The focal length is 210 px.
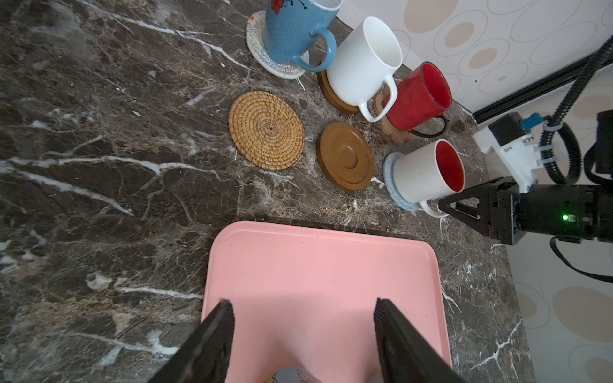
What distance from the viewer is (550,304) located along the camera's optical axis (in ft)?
1.761

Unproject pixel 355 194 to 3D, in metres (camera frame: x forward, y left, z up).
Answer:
(0.346, -0.083, -0.003)

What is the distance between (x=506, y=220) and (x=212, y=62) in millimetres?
413

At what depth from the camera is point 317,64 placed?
0.377 metres

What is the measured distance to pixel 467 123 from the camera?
2.105ft

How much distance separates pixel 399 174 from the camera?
14.97 inches

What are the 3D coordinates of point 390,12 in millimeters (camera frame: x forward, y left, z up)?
(469, -191, 368)

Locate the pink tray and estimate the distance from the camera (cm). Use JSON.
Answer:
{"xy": [315, 265], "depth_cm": 27.7}

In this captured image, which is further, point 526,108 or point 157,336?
point 526,108

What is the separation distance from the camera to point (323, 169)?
1.052ft

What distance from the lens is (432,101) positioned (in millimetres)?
360

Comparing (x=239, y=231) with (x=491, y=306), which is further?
(x=491, y=306)

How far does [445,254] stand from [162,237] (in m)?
0.479

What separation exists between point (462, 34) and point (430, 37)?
70 millimetres

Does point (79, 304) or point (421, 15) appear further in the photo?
point (421, 15)

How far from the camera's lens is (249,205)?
0.257 metres

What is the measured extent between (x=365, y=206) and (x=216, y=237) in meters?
0.232

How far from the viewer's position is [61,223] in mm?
176
